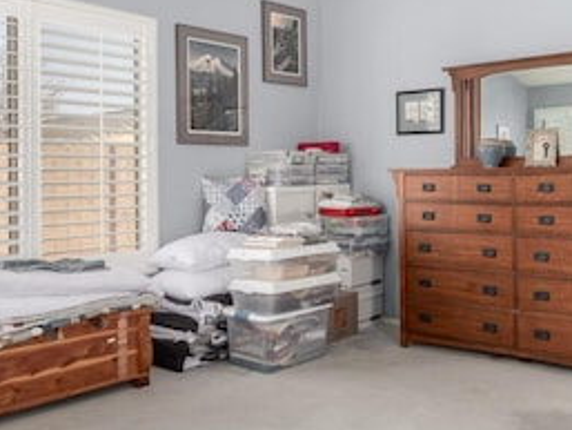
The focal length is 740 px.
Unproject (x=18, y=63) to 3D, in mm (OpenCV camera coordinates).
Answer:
(-1626, -938, 4650)

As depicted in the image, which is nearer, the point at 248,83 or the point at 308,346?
the point at 308,346

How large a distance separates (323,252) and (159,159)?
1.38 meters

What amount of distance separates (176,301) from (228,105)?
63.5 inches

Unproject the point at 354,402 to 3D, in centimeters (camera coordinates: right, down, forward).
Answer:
(37, 97, 386)

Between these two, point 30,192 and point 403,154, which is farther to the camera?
point 403,154

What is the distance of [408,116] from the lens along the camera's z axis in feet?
18.2

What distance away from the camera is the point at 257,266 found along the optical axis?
4.57 m

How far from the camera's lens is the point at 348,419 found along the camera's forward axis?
359cm

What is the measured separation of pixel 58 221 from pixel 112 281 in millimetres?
921

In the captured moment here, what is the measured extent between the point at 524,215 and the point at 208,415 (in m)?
2.14

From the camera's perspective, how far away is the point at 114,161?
16.7ft

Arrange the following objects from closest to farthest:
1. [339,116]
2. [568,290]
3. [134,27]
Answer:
1. [568,290]
2. [134,27]
3. [339,116]

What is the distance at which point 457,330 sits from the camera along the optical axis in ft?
15.5

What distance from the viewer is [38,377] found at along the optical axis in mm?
3878

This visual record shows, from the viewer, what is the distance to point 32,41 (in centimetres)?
468

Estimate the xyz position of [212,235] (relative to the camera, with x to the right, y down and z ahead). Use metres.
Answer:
(-0.48, 0.13, 5.03)

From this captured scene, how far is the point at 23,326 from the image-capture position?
384cm

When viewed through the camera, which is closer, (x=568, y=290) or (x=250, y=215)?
(x=568, y=290)

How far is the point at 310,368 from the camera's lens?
4548mm

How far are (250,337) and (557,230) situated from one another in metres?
1.97

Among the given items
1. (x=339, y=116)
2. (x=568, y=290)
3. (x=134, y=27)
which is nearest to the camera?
(x=568, y=290)

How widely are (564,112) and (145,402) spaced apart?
10.00 ft
